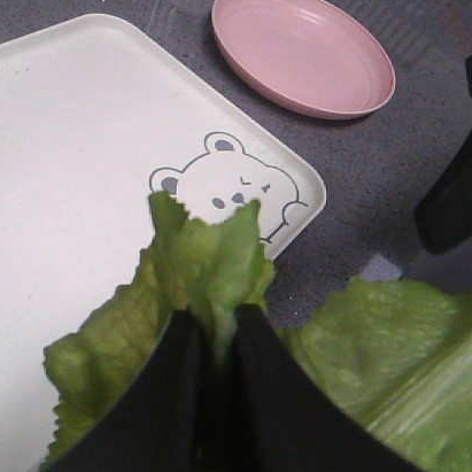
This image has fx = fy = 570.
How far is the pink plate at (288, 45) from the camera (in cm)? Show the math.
Physical size ≈ 19.3 cm
Edges: (212, 7), (390, 96)
Size in the image = √((390 - 212)² + (96 - 7)²) = 199 px
Distance from the camera = focal length · physical size / size in the image = 570 · 19.3 / 199 = 55.3 cm
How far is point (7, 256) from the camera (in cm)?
34.6
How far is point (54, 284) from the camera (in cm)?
34.4
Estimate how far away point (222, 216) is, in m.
0.41
